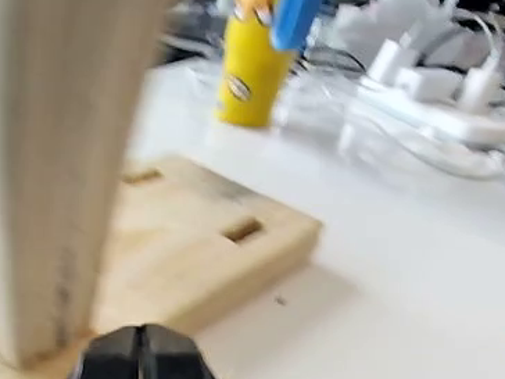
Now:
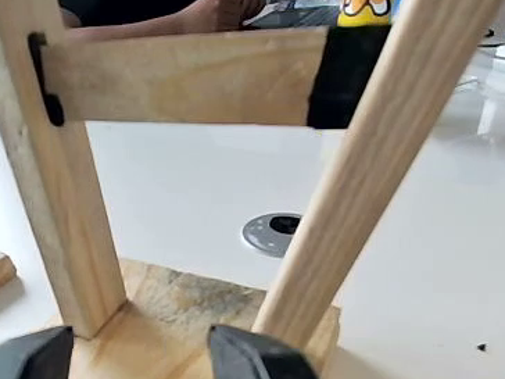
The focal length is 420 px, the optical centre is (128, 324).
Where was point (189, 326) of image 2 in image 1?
hidden
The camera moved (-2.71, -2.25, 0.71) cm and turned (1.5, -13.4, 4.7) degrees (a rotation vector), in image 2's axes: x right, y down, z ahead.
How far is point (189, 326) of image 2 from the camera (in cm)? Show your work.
Same point in image 1: hidden, so can't triangulate
Depth ≈ 20.6 cm
